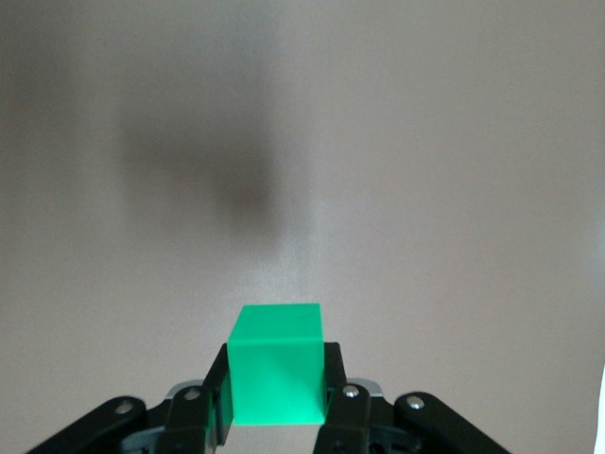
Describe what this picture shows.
A black robot gripper holds a green cube in front of a plain, light greyish surface with a blurry shadow or reflection on it.
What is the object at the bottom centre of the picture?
A green cube
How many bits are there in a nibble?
Four bits
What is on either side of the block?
The black gripper fingers
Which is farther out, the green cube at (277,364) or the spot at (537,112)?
the spot at (537,112)
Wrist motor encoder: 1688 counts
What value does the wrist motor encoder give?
The wrist motor encoder reads 1688 counts.
